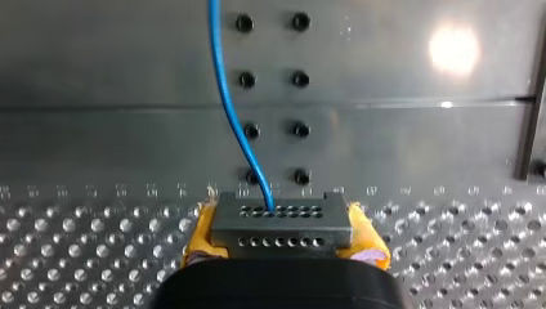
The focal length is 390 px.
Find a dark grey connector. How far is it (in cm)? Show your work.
Position in the image: (281, 219)
Opposite edges: (211, 224), (349, 224)
Apparent span = 349 − 211 = 138 px
Physical span ≈ 4.0 cm
Distance from the camera = focal length × physical span / apparent span = 390 × 4.0 / 138 = 11.3 cm
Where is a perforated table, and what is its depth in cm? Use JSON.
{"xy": [97, 258], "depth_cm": 27.0}
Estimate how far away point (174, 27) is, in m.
0.216
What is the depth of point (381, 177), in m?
0.237
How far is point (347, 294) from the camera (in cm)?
7.6
